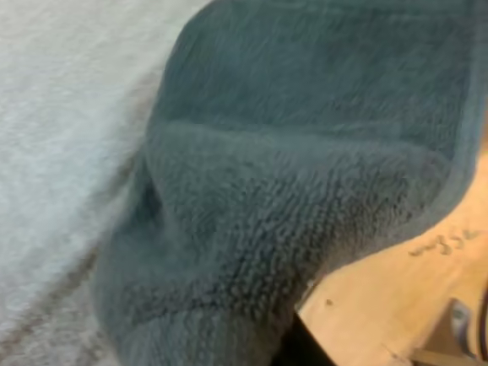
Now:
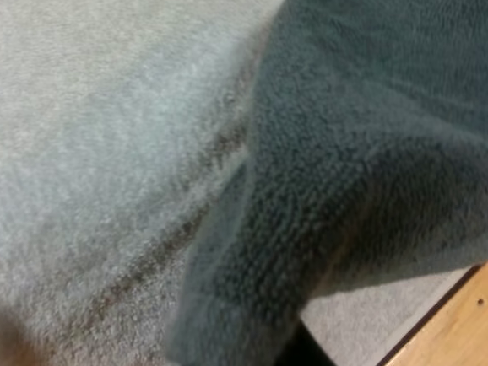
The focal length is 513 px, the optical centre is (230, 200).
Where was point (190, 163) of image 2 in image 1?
[69, 217]
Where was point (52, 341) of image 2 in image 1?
out of view
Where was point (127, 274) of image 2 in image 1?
[15, 328]
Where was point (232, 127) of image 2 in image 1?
[107, 181]
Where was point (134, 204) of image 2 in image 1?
[18, 262]
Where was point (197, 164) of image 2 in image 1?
[76, 217]
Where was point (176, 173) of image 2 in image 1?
[57, 228]
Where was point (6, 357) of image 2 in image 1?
out of view
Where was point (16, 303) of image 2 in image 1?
out of view
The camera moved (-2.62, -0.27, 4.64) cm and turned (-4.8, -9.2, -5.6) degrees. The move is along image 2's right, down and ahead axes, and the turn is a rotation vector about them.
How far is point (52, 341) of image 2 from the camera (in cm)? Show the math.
Match in image 1: out of view, so can't triangulate
Depth: about 31.5 cm
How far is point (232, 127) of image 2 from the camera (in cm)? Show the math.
Match in image 1: (107, 181)
Lens distortion: small
With the camera's turn undone = (107, 181) rotated by (4.8, 9.2, 5.6) degrees = (195, 131)
Disparity in x = 195 - 232 = -37 px
Pixels from centre = 195 - 230 = -35 px
Depth = (focal length * move right - pixels from centre * move ahead) / disparity = (513 * (-2.62) - (-35) * 4.64) / (-37) = (-1344.06 - (-162.4)) / (-37) = -1181.66 / (-37) = 31.9 cm
